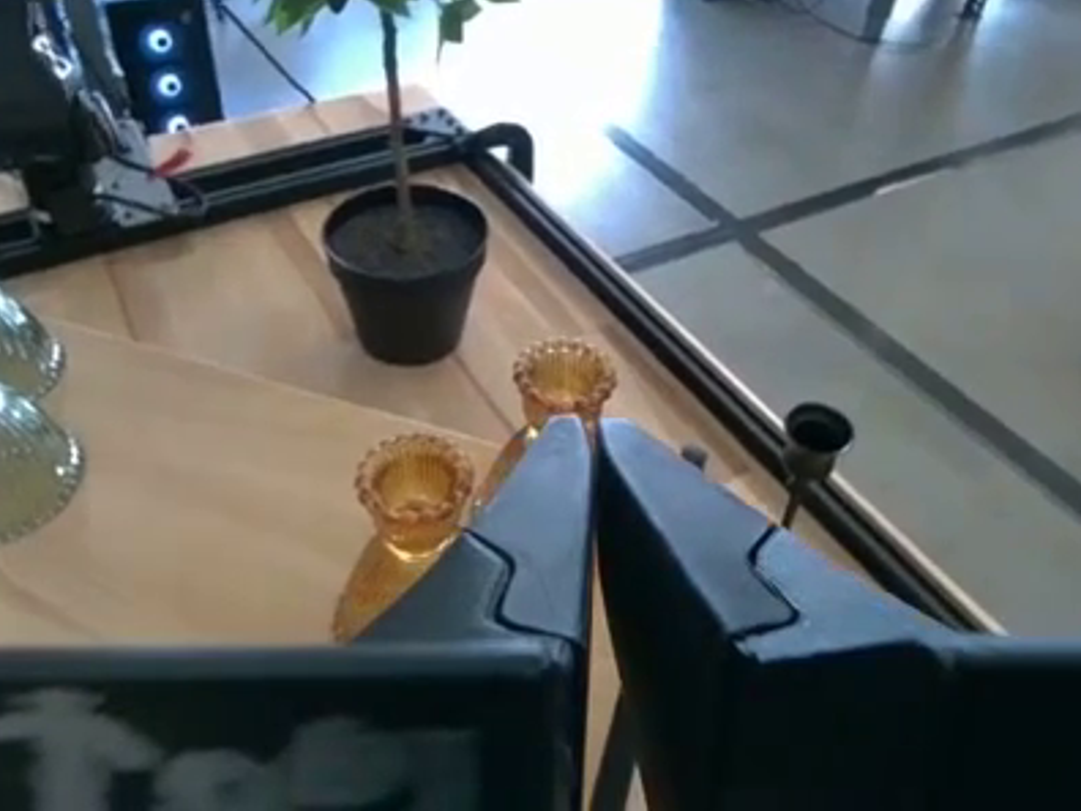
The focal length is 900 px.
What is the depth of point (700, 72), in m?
3.102
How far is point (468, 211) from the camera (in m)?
0.676
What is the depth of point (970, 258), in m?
2.319
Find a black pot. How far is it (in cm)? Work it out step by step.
Pixel: (408, 307)
Edge pixels: (334, 275), (476, 275)
Apparent size = 476 - 334 = 142 px
True size ≈ 9.8 cm
Depth = focal length * true size / apparent size = 900 * 9.8 / 142 = 62.1 cm
